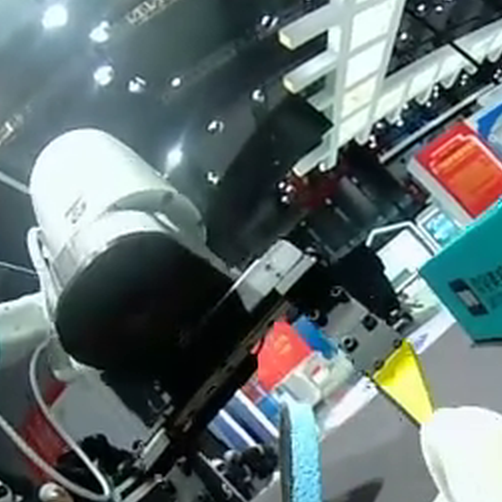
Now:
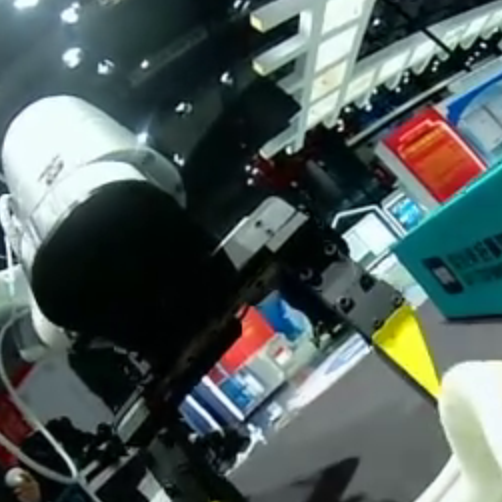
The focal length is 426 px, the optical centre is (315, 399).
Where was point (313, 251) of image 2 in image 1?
[320, 292]
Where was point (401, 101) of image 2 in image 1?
[431, 115]
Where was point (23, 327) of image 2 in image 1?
[56, 348]
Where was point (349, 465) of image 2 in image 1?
[372, 488]
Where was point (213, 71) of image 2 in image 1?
[244, 88]
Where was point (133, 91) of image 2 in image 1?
[165, 109]
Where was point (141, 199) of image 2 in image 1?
[155, 248]
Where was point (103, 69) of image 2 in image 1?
[134, 87]
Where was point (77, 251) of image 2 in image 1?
[97, 297]
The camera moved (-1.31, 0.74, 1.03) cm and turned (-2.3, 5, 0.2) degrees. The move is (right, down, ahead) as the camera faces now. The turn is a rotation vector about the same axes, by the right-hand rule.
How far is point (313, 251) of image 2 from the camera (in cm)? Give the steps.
In image 1: (320, 292)
Lens distortion: too large to triangulate
Estimated depth ≈ 17.1 cm
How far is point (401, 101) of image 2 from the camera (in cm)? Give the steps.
In image 1: (431, 115)
Lens distortion: too large to triangulate
Estimated depth ≈ 657.9 cm
